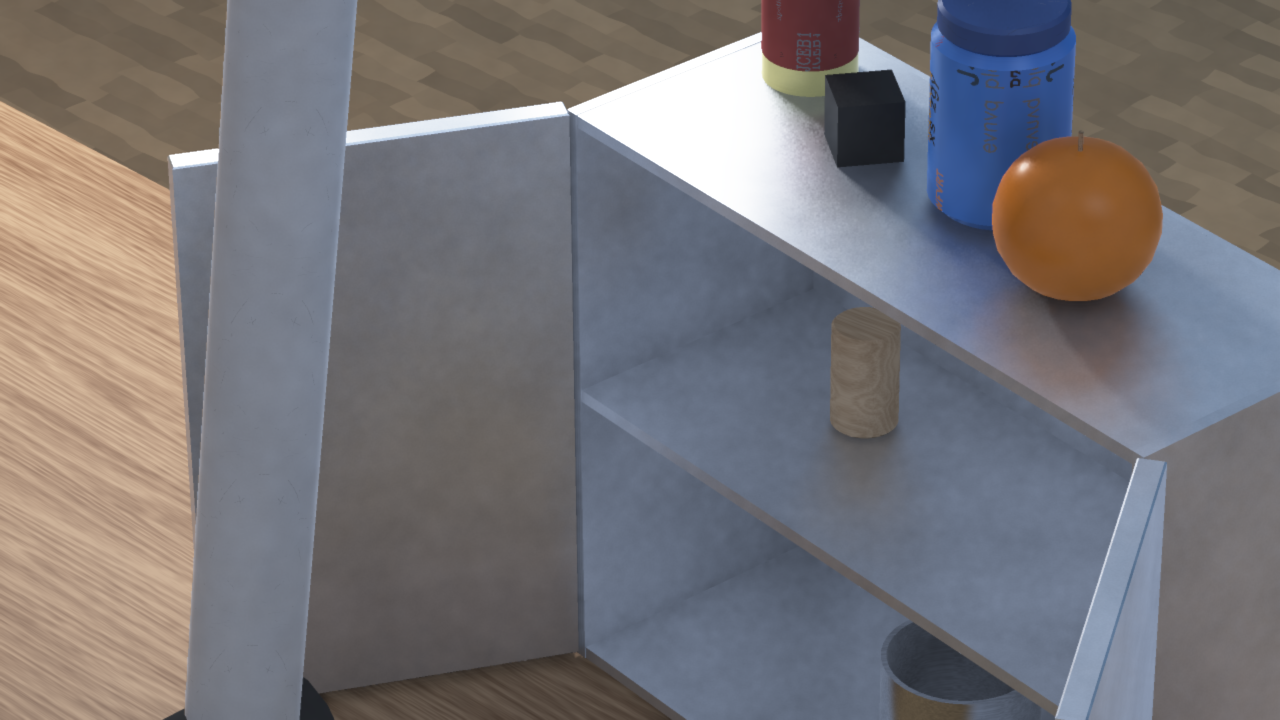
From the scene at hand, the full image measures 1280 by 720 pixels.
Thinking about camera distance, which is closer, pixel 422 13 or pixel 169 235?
pixel 169 235

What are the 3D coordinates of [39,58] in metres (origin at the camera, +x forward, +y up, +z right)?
(5.003, 0.306, -0.609)

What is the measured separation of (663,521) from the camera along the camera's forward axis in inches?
107.38

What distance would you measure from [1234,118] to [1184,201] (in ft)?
0.573

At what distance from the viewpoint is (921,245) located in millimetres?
2436

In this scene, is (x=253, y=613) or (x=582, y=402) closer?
(x=253, y=613)

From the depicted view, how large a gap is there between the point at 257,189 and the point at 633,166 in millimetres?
419

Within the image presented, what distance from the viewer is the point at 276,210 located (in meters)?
2.216

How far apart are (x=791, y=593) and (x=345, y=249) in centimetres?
37.1

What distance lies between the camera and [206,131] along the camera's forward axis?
487.3cm

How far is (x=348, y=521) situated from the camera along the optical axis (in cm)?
264.8

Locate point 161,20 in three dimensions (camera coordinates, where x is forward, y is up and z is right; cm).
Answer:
(507.1, 34.9, -49.2)

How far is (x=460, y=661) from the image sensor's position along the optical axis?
2.716 metres

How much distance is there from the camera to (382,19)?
5069mm

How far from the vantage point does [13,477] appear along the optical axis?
2.896m

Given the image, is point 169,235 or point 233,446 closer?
point 233,446

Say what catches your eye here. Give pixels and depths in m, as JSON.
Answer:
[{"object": "cylinder", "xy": [864, 373], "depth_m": 2.575}, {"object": "block", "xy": [864, 118], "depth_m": 2.490}]

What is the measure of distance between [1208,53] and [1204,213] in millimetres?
322
